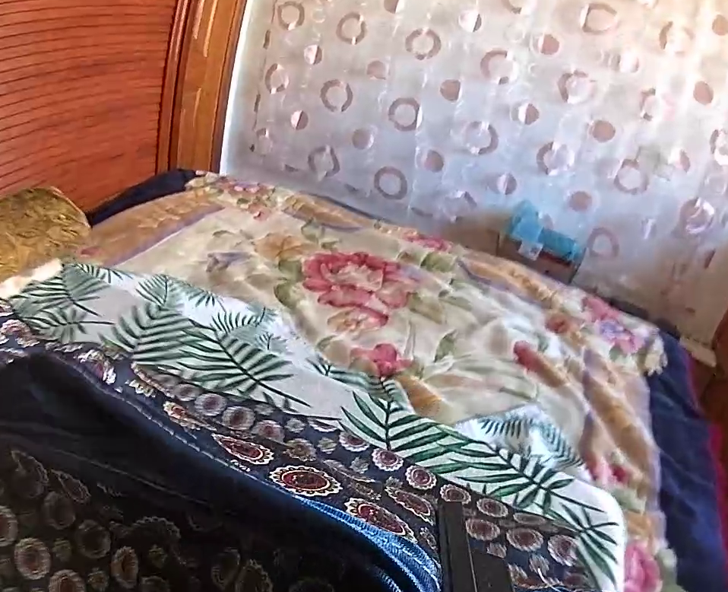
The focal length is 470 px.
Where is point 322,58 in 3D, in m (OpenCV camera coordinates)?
(-0.207, -1.031, 1.868)

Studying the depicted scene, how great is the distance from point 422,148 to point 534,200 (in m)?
0.50

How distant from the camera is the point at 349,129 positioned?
1957 millimetres

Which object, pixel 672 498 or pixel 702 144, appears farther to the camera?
pixel 702 144

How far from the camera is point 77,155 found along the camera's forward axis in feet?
2.96

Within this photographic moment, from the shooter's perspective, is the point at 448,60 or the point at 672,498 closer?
the point at 672,498

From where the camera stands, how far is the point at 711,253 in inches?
61.02

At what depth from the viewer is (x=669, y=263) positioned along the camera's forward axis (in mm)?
1637

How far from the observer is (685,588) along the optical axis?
45.4cm

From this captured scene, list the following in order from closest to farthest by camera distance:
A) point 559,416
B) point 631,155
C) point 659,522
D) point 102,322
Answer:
point 102,322 < point 659,522 < point 559,416 < point 631,155

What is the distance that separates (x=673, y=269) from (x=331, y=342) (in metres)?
1.56

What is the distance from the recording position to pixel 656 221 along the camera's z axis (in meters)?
1.60

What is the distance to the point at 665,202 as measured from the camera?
61.51 inches

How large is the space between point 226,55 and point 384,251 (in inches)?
57.63

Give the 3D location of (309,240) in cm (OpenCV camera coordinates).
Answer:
(-13.2, -13.5, 114.5)

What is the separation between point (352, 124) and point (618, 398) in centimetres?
156.1

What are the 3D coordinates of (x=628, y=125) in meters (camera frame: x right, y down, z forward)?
(0.949, -0.702, 1.524)

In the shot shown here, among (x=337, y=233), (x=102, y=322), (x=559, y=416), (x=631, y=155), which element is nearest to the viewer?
(x=102, y=322)

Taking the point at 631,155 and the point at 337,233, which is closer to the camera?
the point at 337,233

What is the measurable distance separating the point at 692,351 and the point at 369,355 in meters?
1.56

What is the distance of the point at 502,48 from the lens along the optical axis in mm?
1596

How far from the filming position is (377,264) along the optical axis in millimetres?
1103

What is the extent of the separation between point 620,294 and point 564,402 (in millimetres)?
1228
